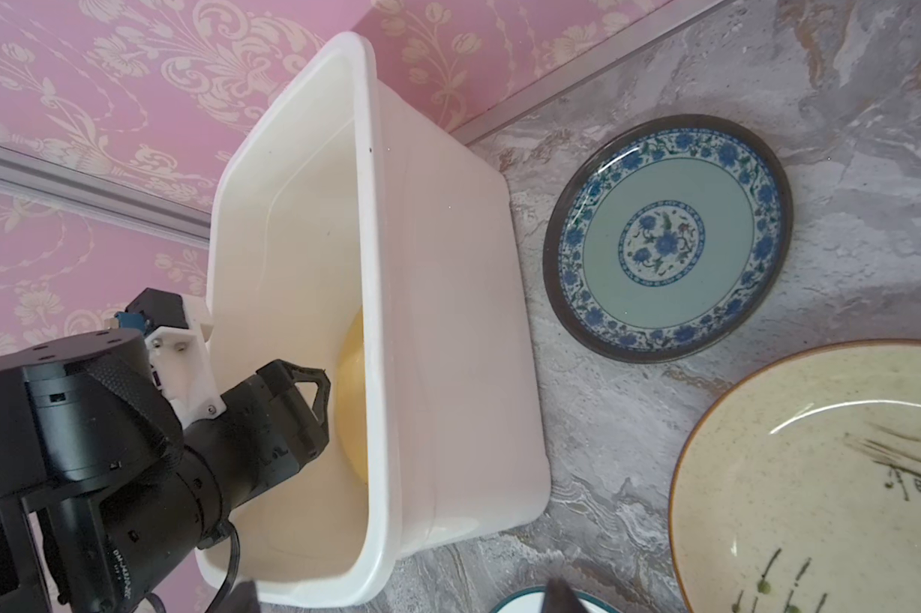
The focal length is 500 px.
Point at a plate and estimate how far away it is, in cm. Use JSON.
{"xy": [670, 227], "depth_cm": 33.0}
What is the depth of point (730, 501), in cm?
27.2
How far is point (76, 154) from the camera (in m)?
0.60
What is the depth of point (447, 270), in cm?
33.1
